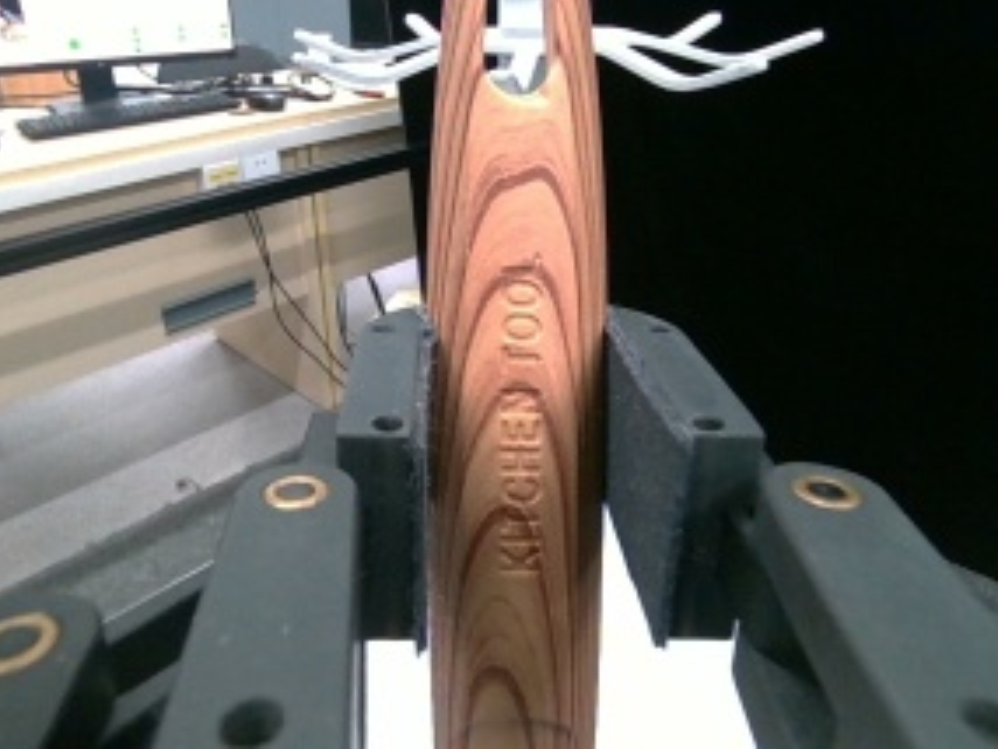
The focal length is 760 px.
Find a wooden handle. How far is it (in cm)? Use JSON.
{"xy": [520, 295], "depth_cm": 9.6}
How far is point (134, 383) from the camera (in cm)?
194.7
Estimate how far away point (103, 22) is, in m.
1.52
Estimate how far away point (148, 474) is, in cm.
162.2
